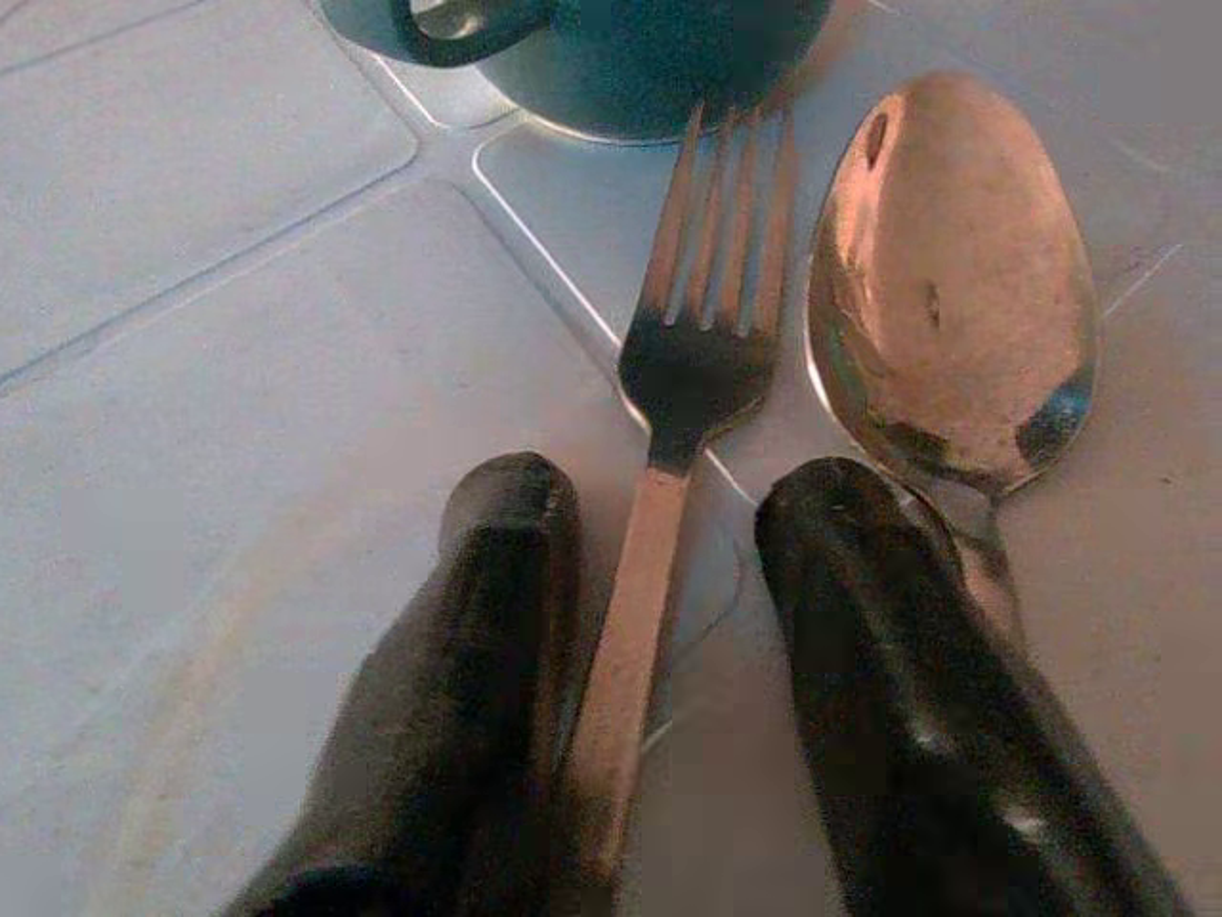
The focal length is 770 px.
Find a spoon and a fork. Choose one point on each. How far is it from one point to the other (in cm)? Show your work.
Spoon: pixel (955, 285), depth ≈ 10.7 cm
Fork: pixel (707, 285), depth ≈ 12.1 cm
Offset in the image plane ≈ 3.3 cm
Depth offset = 12.1 - 10.7 = 1.4 cm
Distance = sqrt(offset in the image plane^2 + depth offset^2) = sqrt(3.3^2 + 1.4^2) = 3.6 cm
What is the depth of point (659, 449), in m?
0.110
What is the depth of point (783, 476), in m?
0.104
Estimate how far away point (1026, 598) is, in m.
0.098
